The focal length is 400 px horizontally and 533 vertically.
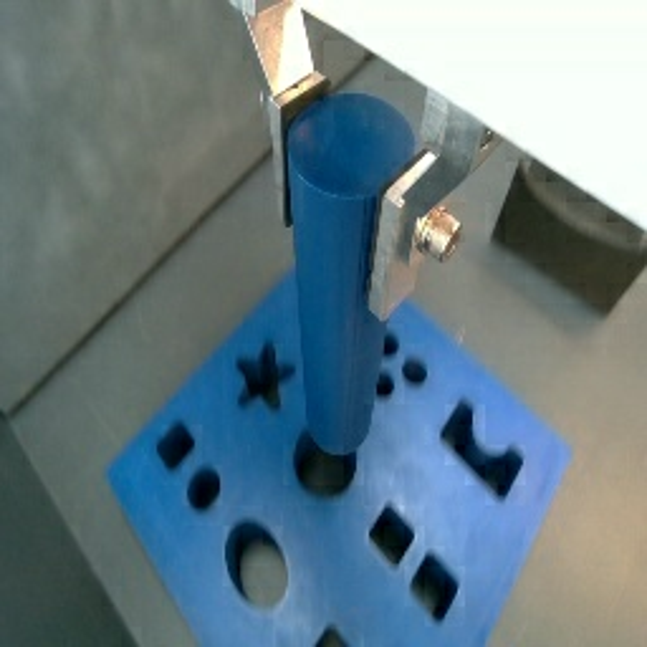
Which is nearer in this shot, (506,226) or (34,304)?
(34,304)

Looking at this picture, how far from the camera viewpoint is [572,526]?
294mm

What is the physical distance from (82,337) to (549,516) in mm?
416

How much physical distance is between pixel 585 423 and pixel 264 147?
0.386m

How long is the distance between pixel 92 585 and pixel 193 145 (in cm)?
31.7

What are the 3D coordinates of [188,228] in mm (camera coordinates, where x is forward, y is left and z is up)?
(422, 136, 78)

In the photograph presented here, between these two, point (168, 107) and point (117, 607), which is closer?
point (117, 607)

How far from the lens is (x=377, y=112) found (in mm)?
140

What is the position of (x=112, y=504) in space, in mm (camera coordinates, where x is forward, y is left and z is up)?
(310, 161, -106)

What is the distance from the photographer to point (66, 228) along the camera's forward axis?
0.357 meters

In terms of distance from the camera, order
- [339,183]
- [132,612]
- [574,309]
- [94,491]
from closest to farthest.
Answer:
[339,183] < [132,612] < [94,491] < [574,309]

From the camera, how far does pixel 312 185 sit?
121 millimetres

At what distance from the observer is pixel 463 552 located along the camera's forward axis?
0.798ft

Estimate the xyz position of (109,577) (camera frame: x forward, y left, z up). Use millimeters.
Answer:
(288, 152, -139)

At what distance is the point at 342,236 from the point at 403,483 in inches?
6.81

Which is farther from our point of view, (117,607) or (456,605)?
(117,607)

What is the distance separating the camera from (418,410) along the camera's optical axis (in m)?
0.282

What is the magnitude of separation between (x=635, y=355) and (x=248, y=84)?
1.443ft

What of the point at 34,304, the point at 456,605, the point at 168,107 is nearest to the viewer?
the point at 456,605

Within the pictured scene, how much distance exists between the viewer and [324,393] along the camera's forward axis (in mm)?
195

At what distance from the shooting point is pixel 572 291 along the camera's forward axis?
38.1 cm

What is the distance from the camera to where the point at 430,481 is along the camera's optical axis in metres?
0.261

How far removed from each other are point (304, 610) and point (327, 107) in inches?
8.12
